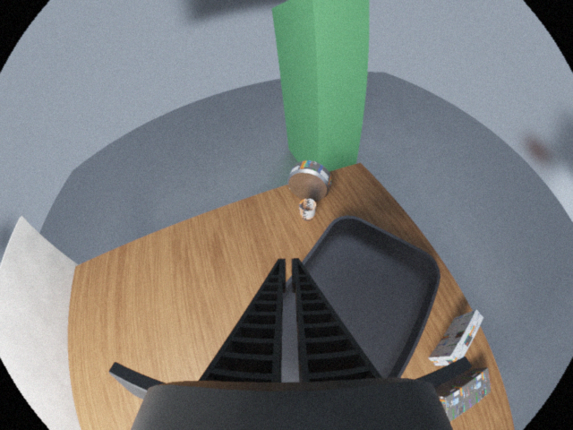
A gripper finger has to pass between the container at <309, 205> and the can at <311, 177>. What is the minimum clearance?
19 millimeters

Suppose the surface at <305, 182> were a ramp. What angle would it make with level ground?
90 deg

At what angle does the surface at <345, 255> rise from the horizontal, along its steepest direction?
0 deg

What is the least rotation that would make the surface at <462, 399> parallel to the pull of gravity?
90 deg

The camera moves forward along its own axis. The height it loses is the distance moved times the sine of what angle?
52 deg

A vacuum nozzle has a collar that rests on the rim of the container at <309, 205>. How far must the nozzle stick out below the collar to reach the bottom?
25 millimeters

